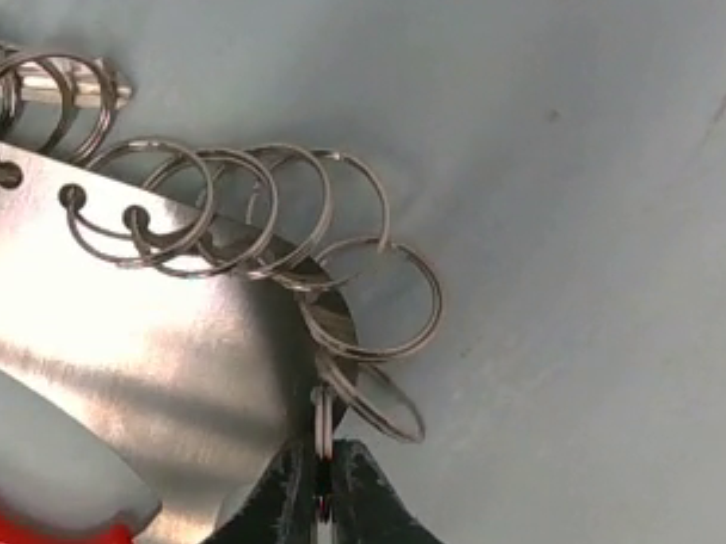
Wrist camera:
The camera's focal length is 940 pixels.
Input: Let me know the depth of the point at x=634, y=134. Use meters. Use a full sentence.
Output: The point at x=634, y=134 appears at a camera distance of 0.163 meters.
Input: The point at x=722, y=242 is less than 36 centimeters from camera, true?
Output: yes
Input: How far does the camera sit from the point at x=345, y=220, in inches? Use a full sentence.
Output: Relative to the camera, the point at x=345, y=220 sits at a depth of 6.3 inches.
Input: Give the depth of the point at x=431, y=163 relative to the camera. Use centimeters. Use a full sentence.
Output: The depth of the point at x=431, y=163 is 16.0 centimeters.
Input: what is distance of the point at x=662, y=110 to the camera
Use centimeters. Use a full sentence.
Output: Looking through the camera, the point at x=662, y=110 is about 16.2 centimeters away.
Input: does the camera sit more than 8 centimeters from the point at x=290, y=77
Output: yes
